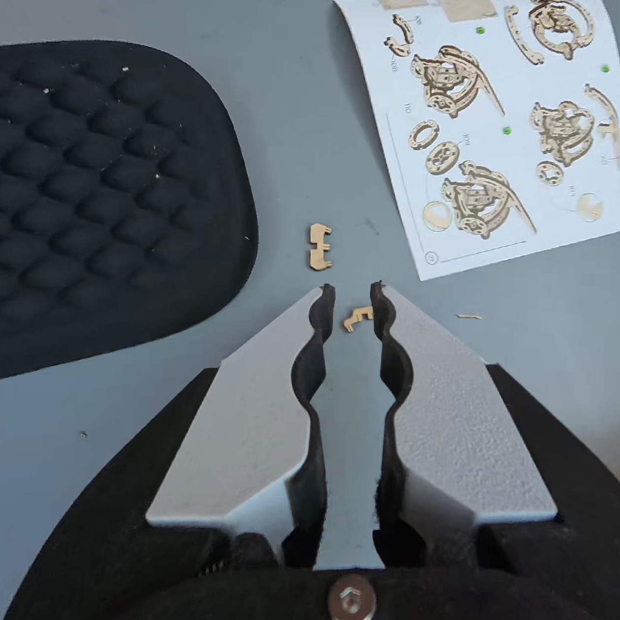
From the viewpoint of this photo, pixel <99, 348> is 17 cm away.
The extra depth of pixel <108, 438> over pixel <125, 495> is 10 cm.
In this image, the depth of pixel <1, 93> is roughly 17 cm.
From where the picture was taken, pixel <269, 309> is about 18 cm away.
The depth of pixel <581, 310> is 18 cm.
